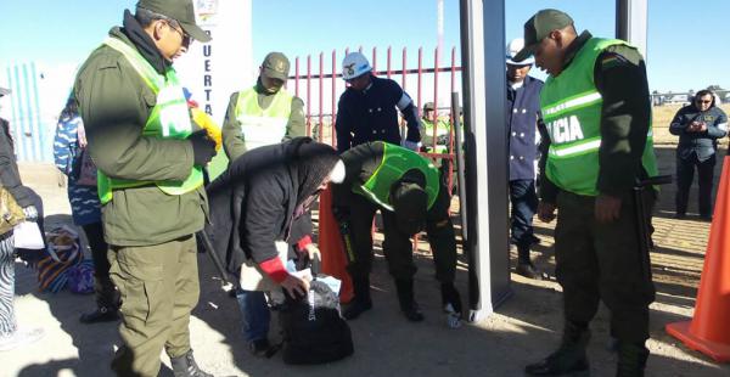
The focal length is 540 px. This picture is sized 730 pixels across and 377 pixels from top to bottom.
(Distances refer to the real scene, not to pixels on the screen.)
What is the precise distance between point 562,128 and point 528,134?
1.98 metres

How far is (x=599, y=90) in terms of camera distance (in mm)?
2451

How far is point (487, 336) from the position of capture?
11.5 feet

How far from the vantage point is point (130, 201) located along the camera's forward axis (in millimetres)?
2191

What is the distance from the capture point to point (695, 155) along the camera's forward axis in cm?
723

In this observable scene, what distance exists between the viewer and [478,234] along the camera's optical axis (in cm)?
354

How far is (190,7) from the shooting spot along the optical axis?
2.21 m

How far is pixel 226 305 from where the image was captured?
421 cm

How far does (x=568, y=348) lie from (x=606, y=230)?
793 mm

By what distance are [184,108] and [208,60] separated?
4.08 m

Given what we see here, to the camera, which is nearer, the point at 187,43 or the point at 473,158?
the point at 187,43

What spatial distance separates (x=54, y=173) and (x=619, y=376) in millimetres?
11242

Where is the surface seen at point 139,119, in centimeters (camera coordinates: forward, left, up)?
(205, 86, 26)

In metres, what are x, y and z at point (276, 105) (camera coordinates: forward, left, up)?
(4.39, 0.72, 0.68)

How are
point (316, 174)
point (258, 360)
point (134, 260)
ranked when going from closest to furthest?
1. point (134, 260)
2. point (316, 174)
3. point (258, 360)

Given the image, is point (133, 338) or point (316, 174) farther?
point (316, 174)

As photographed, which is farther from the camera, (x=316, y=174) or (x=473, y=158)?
(x=473, y=158)

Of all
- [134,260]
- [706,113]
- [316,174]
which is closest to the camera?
[134,260]

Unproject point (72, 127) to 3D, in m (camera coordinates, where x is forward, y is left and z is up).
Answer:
(3.76, 2.03, 0.43)

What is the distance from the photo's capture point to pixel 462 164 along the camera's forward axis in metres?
4.05

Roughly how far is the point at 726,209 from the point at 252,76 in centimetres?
492

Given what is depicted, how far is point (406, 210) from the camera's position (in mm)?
3207

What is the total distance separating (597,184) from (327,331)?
1695 mm
